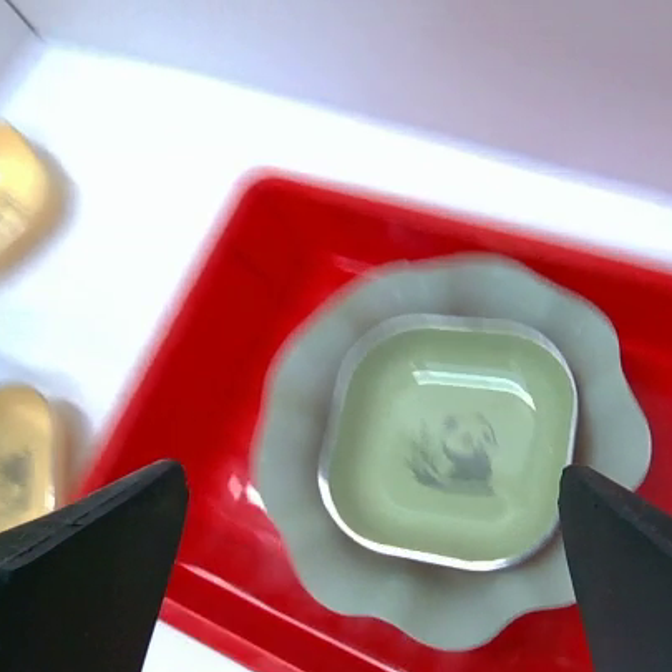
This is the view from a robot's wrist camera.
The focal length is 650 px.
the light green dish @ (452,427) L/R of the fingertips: right
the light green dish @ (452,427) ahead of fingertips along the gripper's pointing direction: 16 cm
